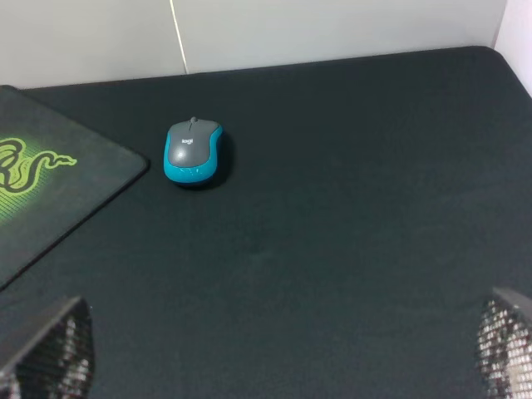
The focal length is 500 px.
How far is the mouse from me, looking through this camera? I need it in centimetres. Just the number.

49.6

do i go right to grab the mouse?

No

